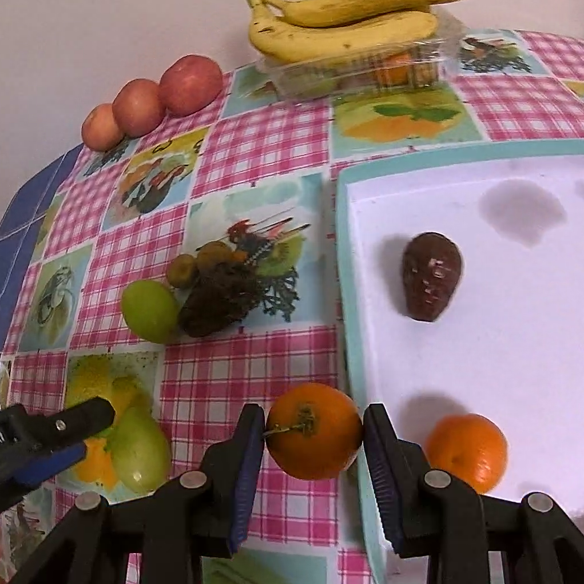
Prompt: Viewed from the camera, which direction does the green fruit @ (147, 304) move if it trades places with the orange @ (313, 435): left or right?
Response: right

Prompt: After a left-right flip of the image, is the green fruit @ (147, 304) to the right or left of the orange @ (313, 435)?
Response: right

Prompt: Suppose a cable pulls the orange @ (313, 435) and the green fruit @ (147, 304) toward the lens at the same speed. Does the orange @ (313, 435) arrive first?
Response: yes

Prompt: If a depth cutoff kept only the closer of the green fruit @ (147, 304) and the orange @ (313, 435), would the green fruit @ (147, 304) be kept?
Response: no

